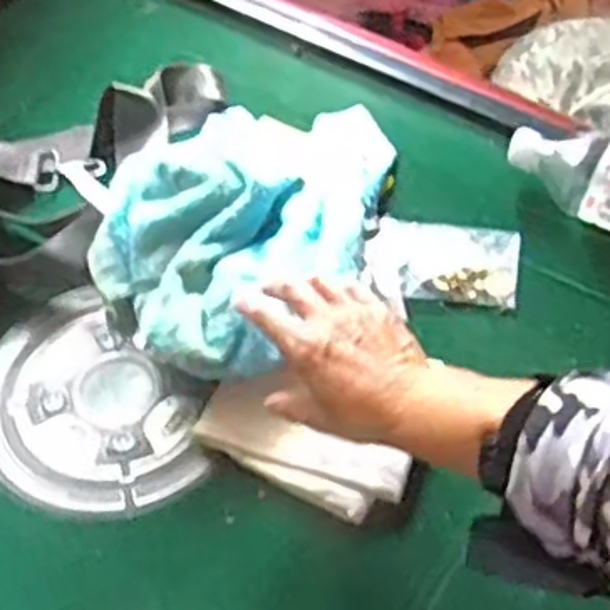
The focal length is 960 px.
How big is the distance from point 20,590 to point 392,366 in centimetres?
27.6

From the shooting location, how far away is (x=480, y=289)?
72.7 centimetres

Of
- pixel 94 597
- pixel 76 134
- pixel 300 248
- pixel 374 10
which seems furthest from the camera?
pixel 374 10

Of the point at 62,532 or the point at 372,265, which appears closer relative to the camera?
the point at 62,532

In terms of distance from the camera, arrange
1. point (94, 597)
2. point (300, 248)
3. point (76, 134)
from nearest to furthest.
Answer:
point (94, 597)
point (300, 248)
point (76, 134)

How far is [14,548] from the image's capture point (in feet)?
2.051

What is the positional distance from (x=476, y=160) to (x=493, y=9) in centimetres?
72.7

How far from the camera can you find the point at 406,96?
86.6 cm

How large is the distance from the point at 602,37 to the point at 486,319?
0.649 m

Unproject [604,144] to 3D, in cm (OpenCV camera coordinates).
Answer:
(23.8, -12.7, 74.4)

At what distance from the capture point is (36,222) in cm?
77.1

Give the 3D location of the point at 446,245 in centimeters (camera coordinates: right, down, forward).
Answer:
(11.2, -4.7, 75.2)

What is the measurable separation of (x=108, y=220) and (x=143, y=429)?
0.160 m

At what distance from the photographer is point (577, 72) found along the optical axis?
1164 mm

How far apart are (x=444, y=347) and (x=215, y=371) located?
0.581 ft

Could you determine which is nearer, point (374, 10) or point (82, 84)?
point (82, 84)

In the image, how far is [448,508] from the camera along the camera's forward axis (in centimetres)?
61.6

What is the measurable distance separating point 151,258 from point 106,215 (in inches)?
2.24

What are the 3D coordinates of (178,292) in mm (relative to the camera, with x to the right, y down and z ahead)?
(-86, -9, 665)

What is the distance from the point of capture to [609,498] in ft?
1.319

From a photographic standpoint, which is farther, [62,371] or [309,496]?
[62,371]

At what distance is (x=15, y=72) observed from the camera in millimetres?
911

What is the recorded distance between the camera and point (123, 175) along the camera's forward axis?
76.1 centimetres
